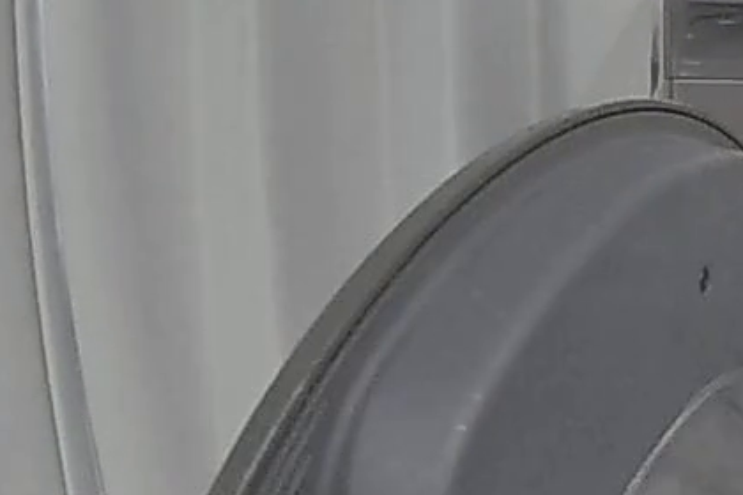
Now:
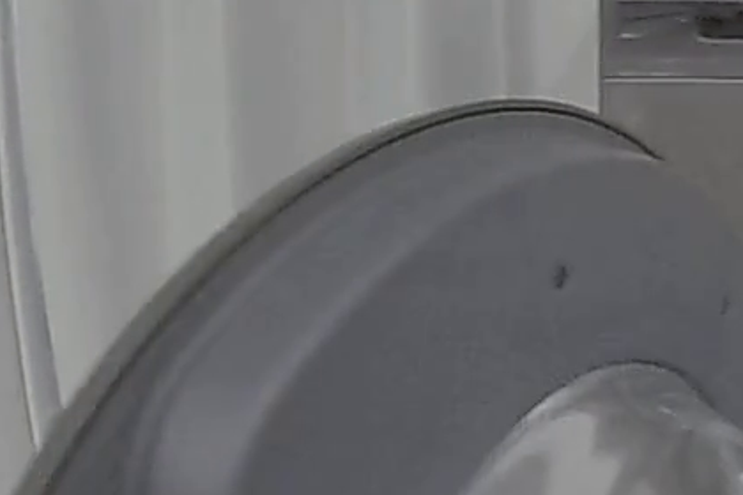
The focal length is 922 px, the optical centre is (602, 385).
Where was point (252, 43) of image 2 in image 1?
[285, 41]
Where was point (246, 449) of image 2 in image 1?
[455, 458]
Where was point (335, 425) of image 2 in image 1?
[527, 431]
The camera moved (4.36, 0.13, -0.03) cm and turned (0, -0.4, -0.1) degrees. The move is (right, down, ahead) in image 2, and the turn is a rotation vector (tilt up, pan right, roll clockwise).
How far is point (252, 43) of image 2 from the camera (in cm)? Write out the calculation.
Match in image 1: (285, 41)
Lens distortion: too large to triangulate
Depth ≈ 85.0 cm
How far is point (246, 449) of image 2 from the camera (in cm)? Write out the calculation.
Match in image 1: (455, 458)
Lens distortion: too large to triangulate
Depth ≈ 17.6 cm
